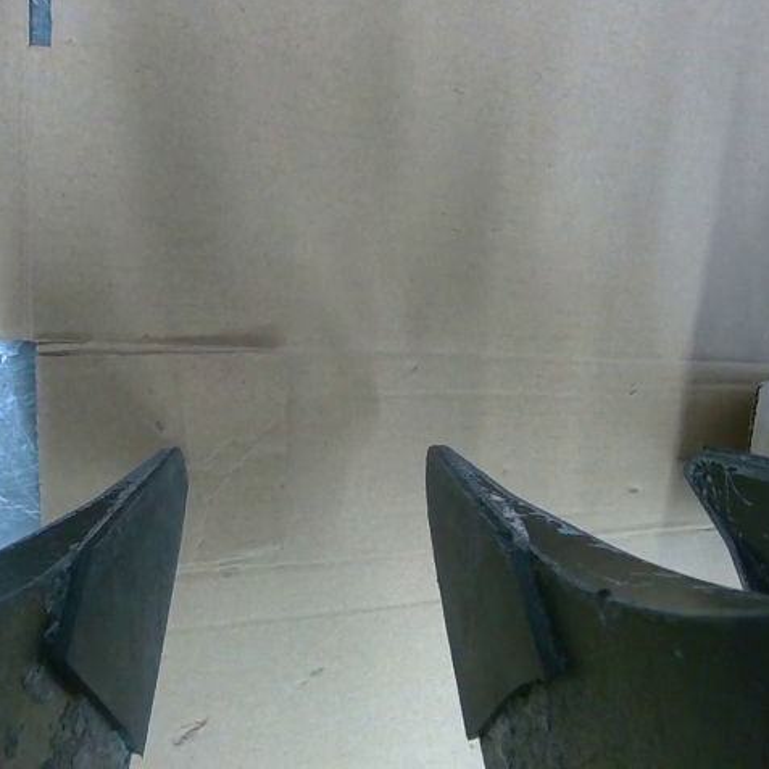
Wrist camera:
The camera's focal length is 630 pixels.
Along the tool axis, the cardboard at (305, 241) sits beyond the tool tip by 43 mm.
